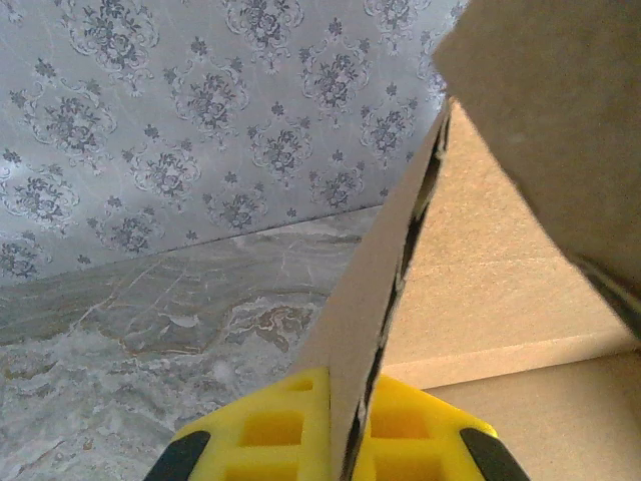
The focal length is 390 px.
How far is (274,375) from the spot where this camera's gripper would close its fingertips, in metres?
0.26

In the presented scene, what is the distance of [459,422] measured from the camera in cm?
6.4

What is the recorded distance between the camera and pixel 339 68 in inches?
14.22

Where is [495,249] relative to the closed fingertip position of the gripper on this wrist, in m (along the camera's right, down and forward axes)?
(0.053, -0.032, 0.033)

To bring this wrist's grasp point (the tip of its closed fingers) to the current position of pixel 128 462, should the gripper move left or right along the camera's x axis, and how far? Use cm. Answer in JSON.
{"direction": "left", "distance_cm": 14.9}

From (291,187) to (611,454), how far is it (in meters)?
0.35

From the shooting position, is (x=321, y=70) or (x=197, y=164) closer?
(x=321, y=70)

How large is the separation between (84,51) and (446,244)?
0.32 meters

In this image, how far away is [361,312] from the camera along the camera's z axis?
0.08 meters

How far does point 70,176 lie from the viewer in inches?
14.09

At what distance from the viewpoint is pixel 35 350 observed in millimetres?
363

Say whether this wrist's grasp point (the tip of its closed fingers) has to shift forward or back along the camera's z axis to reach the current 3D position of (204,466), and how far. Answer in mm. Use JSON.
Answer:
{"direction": "back", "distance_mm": 38}

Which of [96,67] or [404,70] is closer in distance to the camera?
[96,67]

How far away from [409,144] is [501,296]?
31.6 centimetres

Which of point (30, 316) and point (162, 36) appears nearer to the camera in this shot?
point (162, 36)

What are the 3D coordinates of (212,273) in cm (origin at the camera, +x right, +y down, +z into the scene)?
(-12.1, 3.4, 42.1)

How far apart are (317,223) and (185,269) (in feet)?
0.52

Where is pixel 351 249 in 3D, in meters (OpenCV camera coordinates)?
(0.028, 0.009, 0.438)

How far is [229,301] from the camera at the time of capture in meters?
0.39

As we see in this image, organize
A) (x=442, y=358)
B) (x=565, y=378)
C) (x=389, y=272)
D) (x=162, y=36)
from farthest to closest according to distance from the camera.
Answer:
(x=162, y=36) > (x=565, y=378) > (x=442, y=358) > (x=389, y=272)

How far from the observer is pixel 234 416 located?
0.223 ft

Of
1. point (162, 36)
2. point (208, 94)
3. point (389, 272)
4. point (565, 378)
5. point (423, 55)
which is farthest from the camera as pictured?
point (423, 55)

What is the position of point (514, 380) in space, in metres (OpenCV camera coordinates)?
(0.125, 0.092, 0.258)

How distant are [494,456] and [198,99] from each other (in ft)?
1.17

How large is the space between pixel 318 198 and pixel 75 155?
245 millimetres

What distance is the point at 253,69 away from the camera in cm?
34.1

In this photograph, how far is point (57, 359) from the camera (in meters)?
0.36
